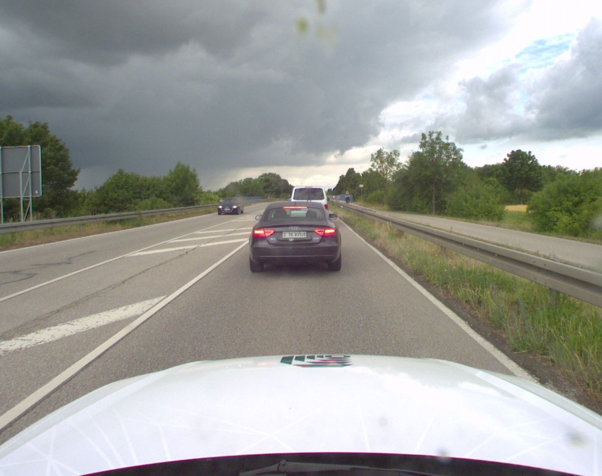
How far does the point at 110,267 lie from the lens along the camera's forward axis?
943cm

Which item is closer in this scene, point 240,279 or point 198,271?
point 240,279

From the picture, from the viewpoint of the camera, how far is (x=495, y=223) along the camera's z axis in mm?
19522

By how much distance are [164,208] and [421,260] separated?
2816 centimetres

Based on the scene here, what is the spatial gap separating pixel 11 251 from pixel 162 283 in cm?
805

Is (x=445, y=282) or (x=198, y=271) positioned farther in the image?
(x=198, y=271)

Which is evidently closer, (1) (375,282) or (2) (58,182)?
(1) (375,282)

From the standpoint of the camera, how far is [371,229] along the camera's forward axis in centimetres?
1592

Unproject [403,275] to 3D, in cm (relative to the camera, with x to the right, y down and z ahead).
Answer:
(193, 66, 801)

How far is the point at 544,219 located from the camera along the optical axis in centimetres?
1656

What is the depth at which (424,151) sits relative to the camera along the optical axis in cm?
3120

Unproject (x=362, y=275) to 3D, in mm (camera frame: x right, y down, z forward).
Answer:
(1159, 665, 8108)

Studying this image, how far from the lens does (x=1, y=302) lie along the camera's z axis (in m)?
6.53

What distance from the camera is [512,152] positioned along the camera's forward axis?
68.9 meters

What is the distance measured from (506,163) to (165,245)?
2669 inches

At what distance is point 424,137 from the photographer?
29.5 m

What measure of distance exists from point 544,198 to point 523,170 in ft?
191

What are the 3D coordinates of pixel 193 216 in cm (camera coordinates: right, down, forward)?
(-812, -170, 3267)

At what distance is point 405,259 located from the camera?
9.21m

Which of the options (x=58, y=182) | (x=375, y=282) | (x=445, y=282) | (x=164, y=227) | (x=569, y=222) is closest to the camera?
(x=445, y=282)

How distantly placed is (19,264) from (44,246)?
395 cm

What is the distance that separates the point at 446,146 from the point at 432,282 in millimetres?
23836

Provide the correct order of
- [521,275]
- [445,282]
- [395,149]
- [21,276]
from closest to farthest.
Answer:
1. [521,275]
2. [445,282]
3. [21,276]
4. [395,149]
